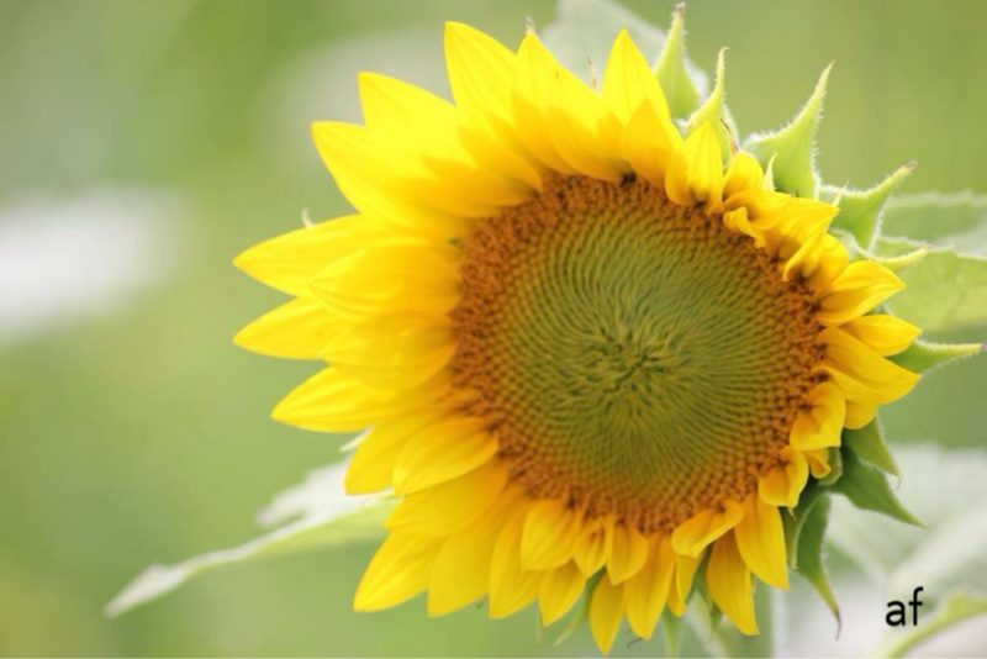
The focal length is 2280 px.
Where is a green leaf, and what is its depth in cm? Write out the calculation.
Position in the image: (280, 541)
Edges: (105, 610), (389, 499)
Size in the image = √((389 - 105)² + (610 - 499)²) = 305 px
Actual size ≈ 8.1 cm
Distance = focal length · actual size / size in the image = 2280 · 8.1 / 305 = 60.6 cm
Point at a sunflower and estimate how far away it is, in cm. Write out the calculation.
Position in the image: (573, 339)
Edges: (316, 142), (800, 493)
Size in the image = √((800 - 316)² + (493 - 142)²) = 598 px
Actual size ≈ 15.4 cm
Distance = focal length · actual size / size in the image = 2280 · 15.4 / 598 = 58.7 cm
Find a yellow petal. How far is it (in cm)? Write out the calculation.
Position in the image: (437, 147)
Edges: (359, 77), (511, 205)
Size in the image = √((511 - 359)² + (205 - 77)²) = 199 px
Actual size ≈ 5.0 cm
Distance = focal length · actual size / size in the image = 2280 · 5.0 / 199 = 57.3 cm
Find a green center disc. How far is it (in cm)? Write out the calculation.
Position in the image: (631, 351)
Edges: (463, 247), (784, 444)
Size in the image = √((784 - 463)² + (444 - 247)²) = 377 px
Actual size ≈ 9.7 cm
Distance = focal length · actual size / size in the image = 2280 · 9.7 / 377 = 58.7 cm
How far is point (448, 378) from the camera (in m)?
0.611
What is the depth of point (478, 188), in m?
0.590
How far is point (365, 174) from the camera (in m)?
0.579
